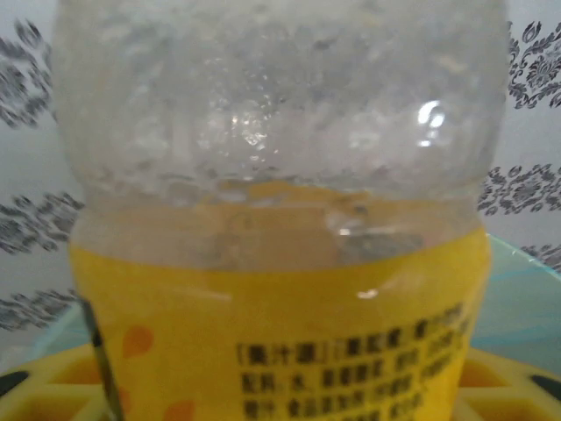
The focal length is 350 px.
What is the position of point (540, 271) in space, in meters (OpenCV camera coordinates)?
(0.134, 0.029, 0.172)

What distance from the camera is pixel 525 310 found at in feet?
0.58

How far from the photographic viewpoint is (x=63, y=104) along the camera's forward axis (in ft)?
0.82

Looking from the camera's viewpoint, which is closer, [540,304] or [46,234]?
[540,304]

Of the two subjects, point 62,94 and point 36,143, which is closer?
point 62,94

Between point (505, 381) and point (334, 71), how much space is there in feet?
0.79

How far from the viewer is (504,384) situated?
0.06m

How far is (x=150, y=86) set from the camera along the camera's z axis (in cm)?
24.6

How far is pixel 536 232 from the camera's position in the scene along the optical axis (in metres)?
0.44

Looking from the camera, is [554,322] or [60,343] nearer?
[60,343]

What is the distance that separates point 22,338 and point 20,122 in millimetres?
308

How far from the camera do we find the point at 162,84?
0.25 m

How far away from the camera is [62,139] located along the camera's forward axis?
266mm

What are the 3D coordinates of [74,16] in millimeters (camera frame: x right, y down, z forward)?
(-127, -125, 216)

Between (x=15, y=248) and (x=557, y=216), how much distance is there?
606 mm

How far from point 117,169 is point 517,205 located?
1.402 ft

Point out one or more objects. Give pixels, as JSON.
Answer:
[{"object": "orange-capped bottle", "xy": [280, 167]}, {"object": "yellow label", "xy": [280, 324]}]

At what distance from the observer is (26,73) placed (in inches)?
9.11
